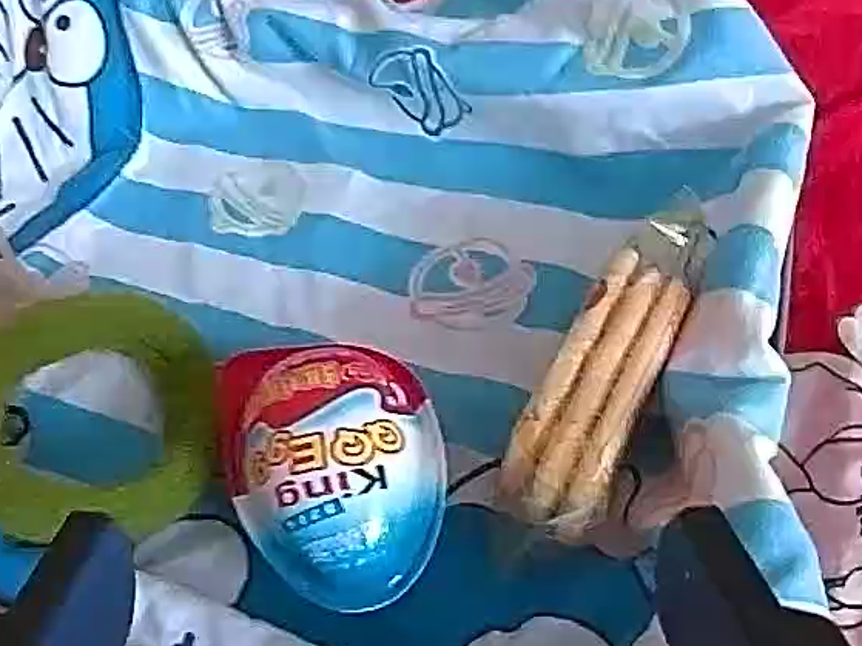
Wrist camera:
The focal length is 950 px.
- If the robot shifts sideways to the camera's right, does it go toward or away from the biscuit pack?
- toward
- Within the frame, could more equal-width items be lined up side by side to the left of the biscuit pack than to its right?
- yes
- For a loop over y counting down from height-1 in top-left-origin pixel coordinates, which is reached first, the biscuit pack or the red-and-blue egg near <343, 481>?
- the red-and-blue egg
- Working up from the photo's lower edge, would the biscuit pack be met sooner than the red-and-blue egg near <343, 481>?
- no
